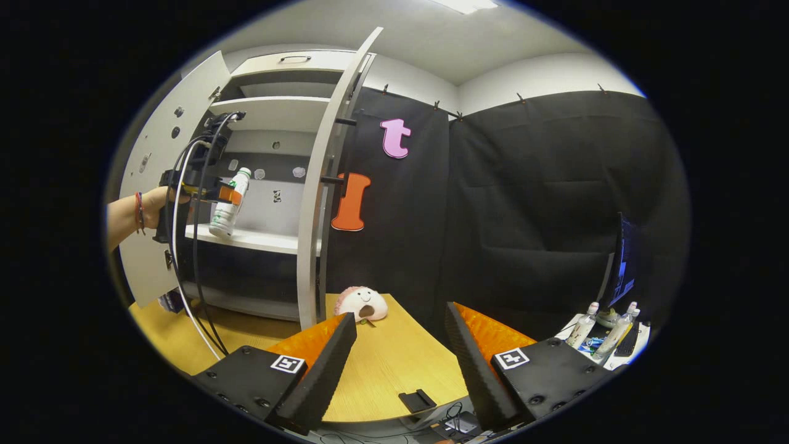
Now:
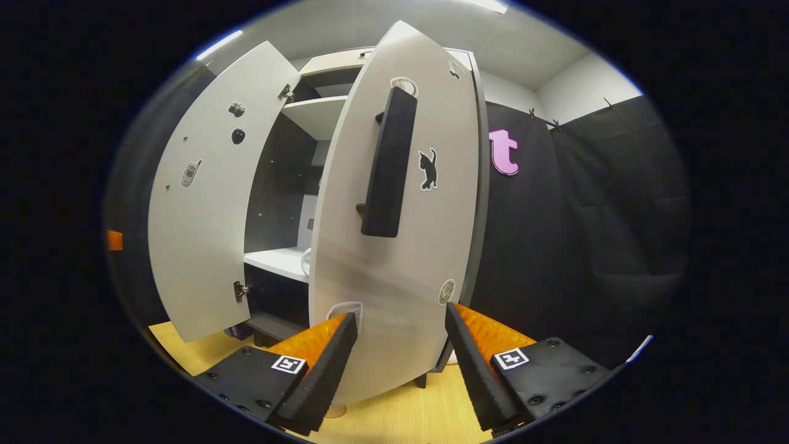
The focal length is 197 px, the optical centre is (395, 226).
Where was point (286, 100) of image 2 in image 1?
[214, 99]
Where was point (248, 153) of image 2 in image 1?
[180, 145]
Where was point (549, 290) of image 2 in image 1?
[441, 260]
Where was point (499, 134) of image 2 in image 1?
[394, 122]
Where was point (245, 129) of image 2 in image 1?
[180, 126]
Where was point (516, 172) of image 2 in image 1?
[405, 156]
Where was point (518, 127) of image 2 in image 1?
[415, 117]
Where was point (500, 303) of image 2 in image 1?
[391, 271]
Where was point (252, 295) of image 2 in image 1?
[178, 263]
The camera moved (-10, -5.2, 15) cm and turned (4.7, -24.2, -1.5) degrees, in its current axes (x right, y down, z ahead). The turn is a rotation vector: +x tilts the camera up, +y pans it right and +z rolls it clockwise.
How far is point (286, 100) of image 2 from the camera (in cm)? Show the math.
Match in image 1: (214, 99)
Lens distortion: too large to triangulate
Estimated depth ~ 36.2 cm
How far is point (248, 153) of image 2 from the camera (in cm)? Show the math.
Match in image 1: (180, 145)
Lens distortion: too large to triangulate
Estimated depth ~ 30.3 cm
